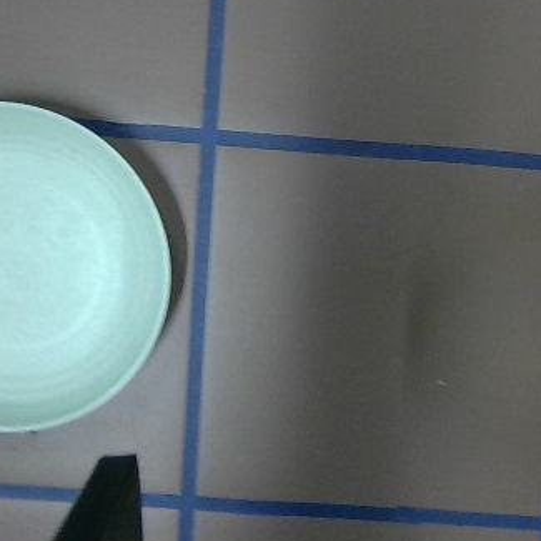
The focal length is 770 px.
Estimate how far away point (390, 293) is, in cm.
49.7
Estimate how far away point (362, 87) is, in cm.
48.4
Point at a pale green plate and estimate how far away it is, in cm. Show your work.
Position in the image: (0, 250)
Opposite edges: (1, 102), (1, 430)
Apparent span = 430 - 102 = 328 px
Actual span ≈ 20.3 cm
Depth = focal length × actual span / apparent span = 770 × 20.3 / 328 = 47.7 cm
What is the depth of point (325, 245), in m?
0.493
